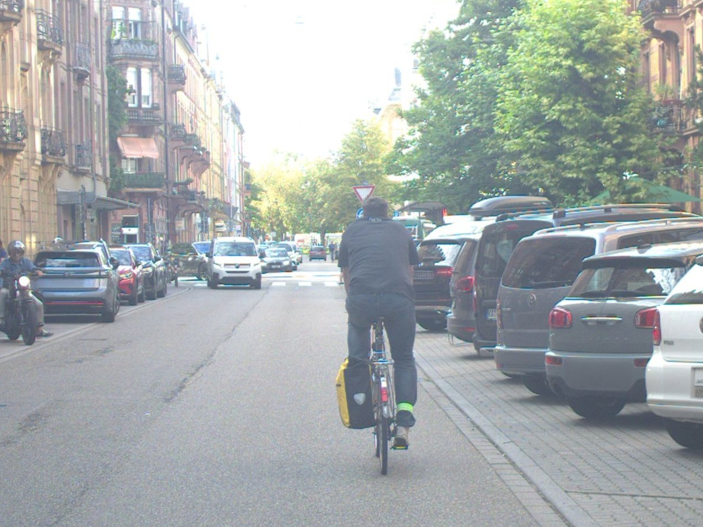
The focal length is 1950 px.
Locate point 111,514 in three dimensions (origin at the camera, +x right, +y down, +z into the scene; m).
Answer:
(-1.35, 1.40, 10.94)

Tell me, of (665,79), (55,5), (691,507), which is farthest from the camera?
(665,79)

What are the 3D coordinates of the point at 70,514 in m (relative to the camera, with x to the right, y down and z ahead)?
(-1.58, 1.40, 10.92)

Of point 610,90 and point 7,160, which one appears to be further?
point 610,90

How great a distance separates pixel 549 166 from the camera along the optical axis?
62316 mm

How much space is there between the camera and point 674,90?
196 feet

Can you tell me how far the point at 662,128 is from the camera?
55.8 meters

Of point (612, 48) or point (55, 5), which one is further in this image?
point (55, 5)

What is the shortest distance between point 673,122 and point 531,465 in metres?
49.0

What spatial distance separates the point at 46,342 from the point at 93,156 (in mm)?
39917

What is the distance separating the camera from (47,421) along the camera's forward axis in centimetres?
1656

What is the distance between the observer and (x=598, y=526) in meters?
10.5

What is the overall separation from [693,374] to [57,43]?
160ft

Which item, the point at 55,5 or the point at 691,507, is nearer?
the point at 691,507

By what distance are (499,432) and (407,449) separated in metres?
3.10

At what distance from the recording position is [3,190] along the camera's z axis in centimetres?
5065

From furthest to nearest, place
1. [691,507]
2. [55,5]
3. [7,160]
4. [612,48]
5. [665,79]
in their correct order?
[665,79] → [55,5] → [612,48] → [7,160] → [691,507]

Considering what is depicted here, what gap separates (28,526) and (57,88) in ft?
170

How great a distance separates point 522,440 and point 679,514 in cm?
430

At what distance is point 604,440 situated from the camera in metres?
14.7

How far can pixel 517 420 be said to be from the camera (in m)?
16.7

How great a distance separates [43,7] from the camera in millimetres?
58623

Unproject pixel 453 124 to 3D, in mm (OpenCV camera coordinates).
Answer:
(3904, -5295, 74888)
